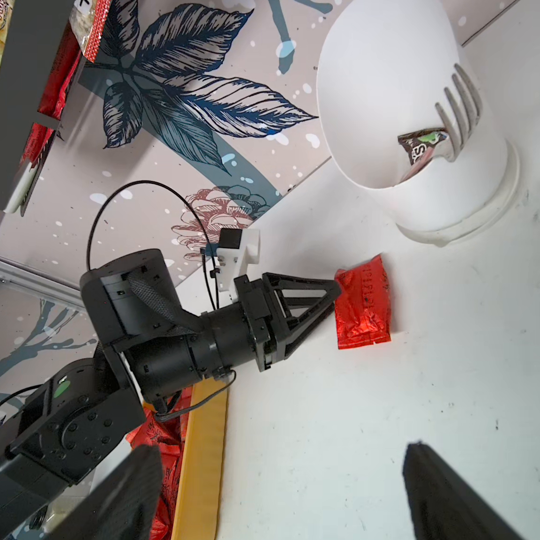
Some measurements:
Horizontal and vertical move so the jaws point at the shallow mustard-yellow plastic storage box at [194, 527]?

left by 9.6 cm / down by 30.3 cm

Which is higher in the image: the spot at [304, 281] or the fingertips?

the spot at [304, 281]

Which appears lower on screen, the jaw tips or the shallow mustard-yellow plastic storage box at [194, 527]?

the shallow mustard-yellow plastic storage box at [194, 527]

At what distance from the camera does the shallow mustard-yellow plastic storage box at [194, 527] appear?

35.4 cm

